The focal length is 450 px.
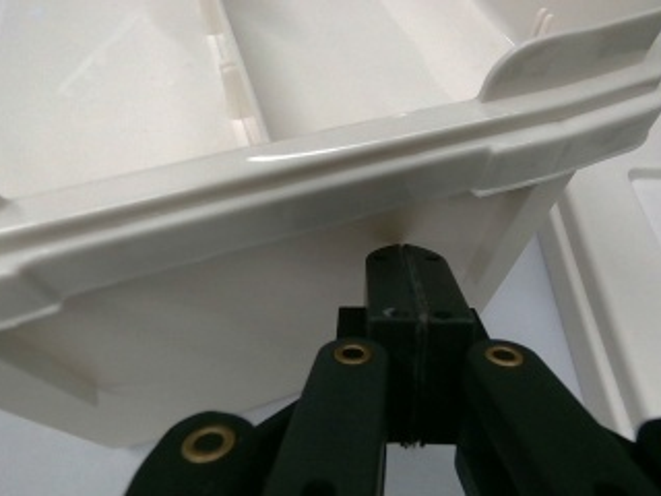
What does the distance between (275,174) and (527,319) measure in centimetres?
16.7

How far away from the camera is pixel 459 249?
0.12 metres

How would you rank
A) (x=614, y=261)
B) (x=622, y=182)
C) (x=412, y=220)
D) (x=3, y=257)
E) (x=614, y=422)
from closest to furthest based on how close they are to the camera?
1. (x=3, y=257)
2. (x=412, y=220)
3. (x=614, y=422)
4. (x=614, y=261)
5. (x=622, y=182)

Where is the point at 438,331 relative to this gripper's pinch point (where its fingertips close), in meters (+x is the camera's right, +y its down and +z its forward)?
(0.002, 0.007, -0.040)

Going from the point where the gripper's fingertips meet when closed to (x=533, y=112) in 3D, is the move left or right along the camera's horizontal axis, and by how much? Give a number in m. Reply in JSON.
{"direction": "right", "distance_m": 0.020}

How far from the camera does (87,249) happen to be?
0.07m

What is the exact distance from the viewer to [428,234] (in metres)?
0.10

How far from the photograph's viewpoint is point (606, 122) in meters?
0.08

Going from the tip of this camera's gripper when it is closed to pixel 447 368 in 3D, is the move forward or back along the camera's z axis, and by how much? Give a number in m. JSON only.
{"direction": "back", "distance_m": 0.039}

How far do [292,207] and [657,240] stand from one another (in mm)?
196

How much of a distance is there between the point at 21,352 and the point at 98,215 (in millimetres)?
42

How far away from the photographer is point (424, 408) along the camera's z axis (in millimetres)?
75

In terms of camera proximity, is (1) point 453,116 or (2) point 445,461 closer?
(1) point 453,116

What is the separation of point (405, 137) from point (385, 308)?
0.03 m

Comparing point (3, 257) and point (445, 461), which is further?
point (445, 461)

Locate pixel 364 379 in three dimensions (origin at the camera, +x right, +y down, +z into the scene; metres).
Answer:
(0.005, 0.018, 0.063)

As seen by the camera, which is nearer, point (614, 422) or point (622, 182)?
point (614, 422)

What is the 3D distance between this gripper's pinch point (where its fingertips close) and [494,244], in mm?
41

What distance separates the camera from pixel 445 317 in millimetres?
73

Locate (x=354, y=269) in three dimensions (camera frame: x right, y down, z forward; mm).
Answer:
(6, 5, 106)

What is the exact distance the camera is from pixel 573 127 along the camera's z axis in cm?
8.0

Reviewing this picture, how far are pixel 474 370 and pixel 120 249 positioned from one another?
5.5 cm

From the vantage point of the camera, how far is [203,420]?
6.0 cm

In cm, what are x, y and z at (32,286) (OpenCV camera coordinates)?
(-4.3, 0.6, 6.7)

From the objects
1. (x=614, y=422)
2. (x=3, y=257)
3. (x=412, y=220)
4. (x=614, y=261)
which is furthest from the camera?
(x=614, y=261)

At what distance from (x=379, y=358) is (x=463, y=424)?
0.02 metres

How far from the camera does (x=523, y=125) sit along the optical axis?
0.257 ft
